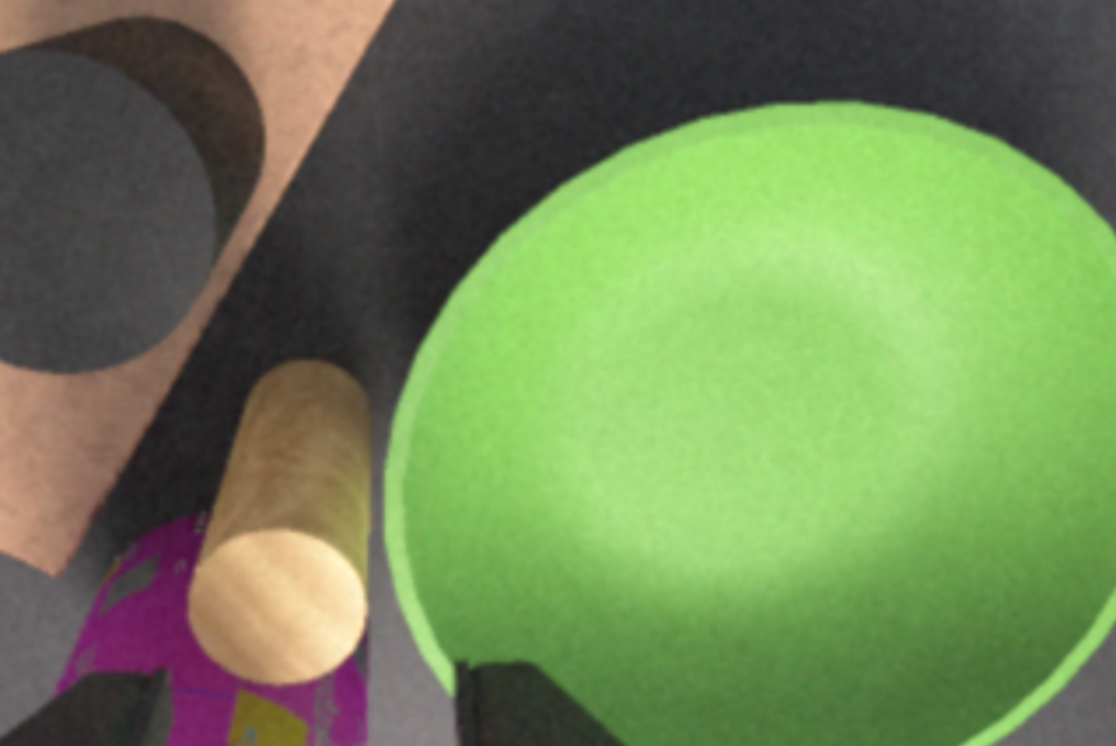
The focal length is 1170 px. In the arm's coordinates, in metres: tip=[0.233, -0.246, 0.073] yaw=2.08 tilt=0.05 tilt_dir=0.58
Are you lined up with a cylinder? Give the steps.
Cylinder: pixel (288, 530)
Spot straight below the gripper: (346, 357)
Error right in the image ≈ -0.005 m
Error up in the image ≈ -0.001 m
Image right, in the arm's axes = (cos(yaw), sin(yaw)) = (cos(2.08), sin(2.08)) = (-0.487, 0.873)
Image up, in the arm's axes = (-sin(yaw), cos(yaw)) = (-0.873, -0.487)
Move = error right · image right + error up · image up = -0.005 · (-0.487, 0.873) + (-0.001) · (-0.873, -0.487) = (0.003, -0.004) m
Target = tip + move = (0.233, -0.246) + (0.003, -0.004) = (0.236, -0.250) m
Length of the move = √(0.003² + (-0.004)²) = 0.005 m
Lined up (within 0.02 m)? 0.005 < 0.02, so yes
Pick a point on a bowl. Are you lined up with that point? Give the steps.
Bowl: pixel (788, 453)
Spot straight below the gripper: (346, 357)
Error right in the image ≈ 0.081 m
Error up in the image ≈ -0.020 m
Image right, in the arm's axes = (cos(yaw), sin(yaw)) = (cos(2.08), sin(2.08)) = (-0.487, 0.873)
Image up, in the arm's axes = (-sin(yaw), cos(yaw)) = (-0.873, -0.487)
Move = error right · image right + error up · image up = 0.081 · (-0.487, 0.873) + (-0.020) · (-0.873, -0.487) = (-0.022, 0.080) m
Target = tip + move = (0.233, -0.246) + (-0.022, 0.080) = (0.211, -0.166) m
Length of the move = √((-0.022)² + 0.080²) = 0.083 m
Lined up (within 0.02 m)? 0.083 ≥ 0.02, so no
